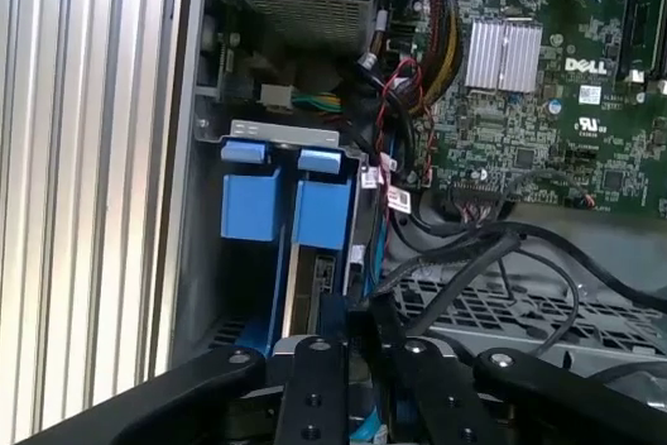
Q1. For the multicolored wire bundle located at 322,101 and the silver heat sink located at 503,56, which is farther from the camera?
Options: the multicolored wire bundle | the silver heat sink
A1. the silver heat sink

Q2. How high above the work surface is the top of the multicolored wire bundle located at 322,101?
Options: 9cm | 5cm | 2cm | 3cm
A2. 9cm

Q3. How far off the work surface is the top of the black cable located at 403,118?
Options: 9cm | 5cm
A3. 9cm

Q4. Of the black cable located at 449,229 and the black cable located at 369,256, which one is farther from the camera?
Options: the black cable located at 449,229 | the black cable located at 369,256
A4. the black cable located at 449,229

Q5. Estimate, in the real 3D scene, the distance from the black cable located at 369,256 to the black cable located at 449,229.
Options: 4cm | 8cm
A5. 8cm

